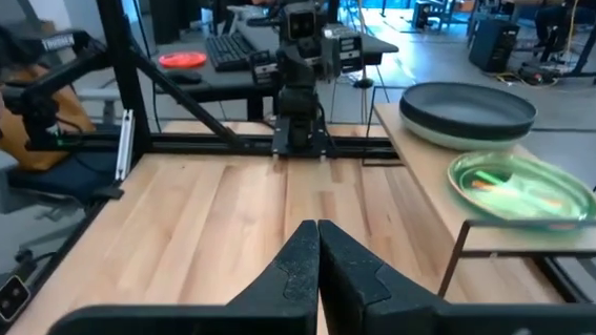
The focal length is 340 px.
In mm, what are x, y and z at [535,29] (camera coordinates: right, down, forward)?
(3067, -1777, 4498)

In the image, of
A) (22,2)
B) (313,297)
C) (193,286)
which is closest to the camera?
(313,297)

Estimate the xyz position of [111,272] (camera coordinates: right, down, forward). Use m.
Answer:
(-0.272, 0.154, 0.484)

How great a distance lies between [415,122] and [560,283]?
0.302 meters

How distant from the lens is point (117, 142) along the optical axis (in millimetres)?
791

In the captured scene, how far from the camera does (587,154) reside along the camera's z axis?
2.644 meters

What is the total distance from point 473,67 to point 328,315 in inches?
207.57

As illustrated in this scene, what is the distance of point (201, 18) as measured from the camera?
4.674m

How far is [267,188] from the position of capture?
67.6cm

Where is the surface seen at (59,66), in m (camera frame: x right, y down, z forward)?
(-0.562, -0.238, 0.783)

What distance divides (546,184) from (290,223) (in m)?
0.369

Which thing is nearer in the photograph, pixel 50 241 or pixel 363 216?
pixel 363 216

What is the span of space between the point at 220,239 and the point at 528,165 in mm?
459

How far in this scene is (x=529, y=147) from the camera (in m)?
2.732

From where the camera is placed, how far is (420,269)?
0.511 metres

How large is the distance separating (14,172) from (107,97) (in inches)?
19.82

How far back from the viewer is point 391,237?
0.570 m

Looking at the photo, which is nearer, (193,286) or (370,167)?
(193,286)

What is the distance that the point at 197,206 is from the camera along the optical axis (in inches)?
24.52

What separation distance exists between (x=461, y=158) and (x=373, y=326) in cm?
46.4

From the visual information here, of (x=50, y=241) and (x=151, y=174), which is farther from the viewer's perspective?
(x=50, y=241)

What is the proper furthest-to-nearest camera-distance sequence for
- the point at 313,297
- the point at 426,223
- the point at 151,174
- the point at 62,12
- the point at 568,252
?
the point at 62,12
the point at 151,174
the point at 426,223
the point at 568,252
the point at 313,297

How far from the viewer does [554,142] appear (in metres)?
2.829
